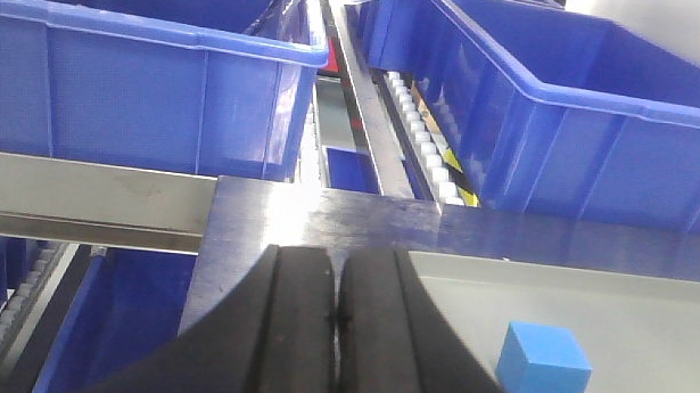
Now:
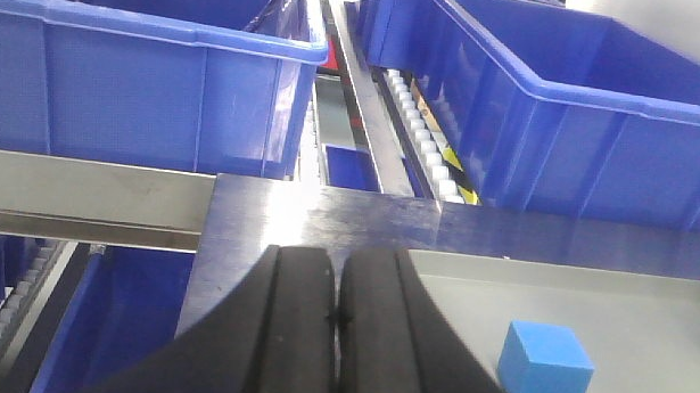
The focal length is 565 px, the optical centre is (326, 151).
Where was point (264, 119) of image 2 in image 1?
[265, 121]
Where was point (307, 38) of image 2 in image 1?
[308, 41]
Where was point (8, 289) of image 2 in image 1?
[10, 291]
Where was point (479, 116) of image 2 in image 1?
[479, 118]
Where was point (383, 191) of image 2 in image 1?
[383, 193]
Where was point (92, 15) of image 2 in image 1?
[94, 18]
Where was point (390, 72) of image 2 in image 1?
[391, 74]
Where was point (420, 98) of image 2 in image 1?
[420, 100]
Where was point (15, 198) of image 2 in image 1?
[17, 200]
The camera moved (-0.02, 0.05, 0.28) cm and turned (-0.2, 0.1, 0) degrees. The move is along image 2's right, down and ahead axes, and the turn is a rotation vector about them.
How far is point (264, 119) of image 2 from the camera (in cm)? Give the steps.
Same point in image 1: (265, 121)
Lens distortion: small
Corrected for the turn = (265, 121) rotated by (0.2, -0.1, 0) degrees = (264, 119)
Shift in x = 264 − 264 = 0 px, too small to triangulate
Estimated depth ≈ 53.4 cm
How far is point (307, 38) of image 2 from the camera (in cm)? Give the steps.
Same point in image 1: (308, 41)
Lens distortion: small
Corrected for the turn = (308, 41) rotated by (0.2, -0.1, 0) degrees = (307, 39)
Shift in y = 39 − 38 = 1 px, too small to triangulate
Estimated depth ≈ 54.6 cm
